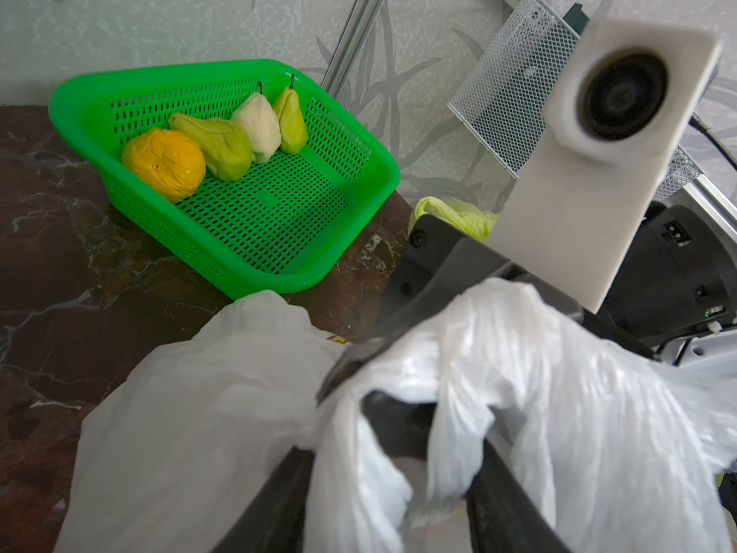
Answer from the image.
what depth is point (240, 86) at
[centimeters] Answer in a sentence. Seen from the camera, point (240, 86) lies at a depth of 44.7 centimeters.
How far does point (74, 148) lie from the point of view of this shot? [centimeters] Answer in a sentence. The camera sees point (74, 148) at a depth of 25.8 centimeters.
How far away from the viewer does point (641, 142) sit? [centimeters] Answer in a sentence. In this image, the depth of point (641, 142) is roughly 8.5 centimeters.
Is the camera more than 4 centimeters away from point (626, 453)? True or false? true
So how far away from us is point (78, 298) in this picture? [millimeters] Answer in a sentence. The distance between the lens and point (78, 298) is 287 millimeters.
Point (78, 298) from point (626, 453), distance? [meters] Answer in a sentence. The actual distance between point (78, 298) and point (626, 453) is close to 0.378 meters.
